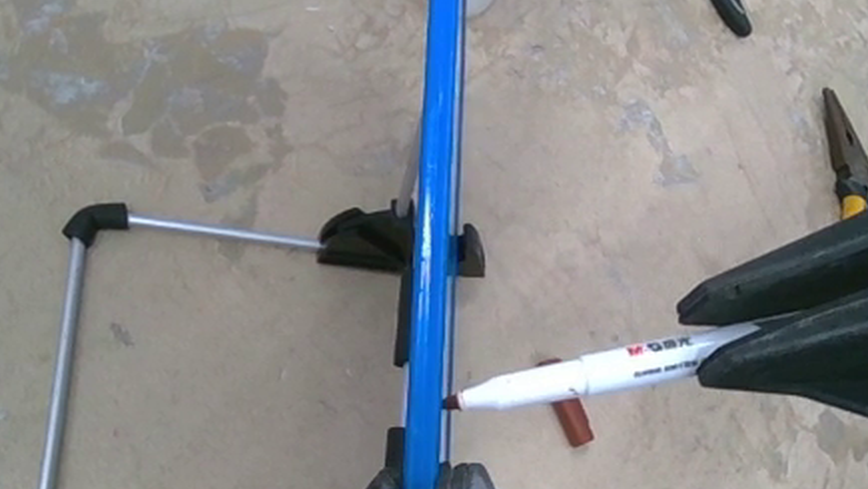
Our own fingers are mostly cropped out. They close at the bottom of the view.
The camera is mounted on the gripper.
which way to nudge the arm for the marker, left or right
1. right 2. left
1. right

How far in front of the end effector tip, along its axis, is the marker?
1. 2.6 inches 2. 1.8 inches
2. 1.8 inches

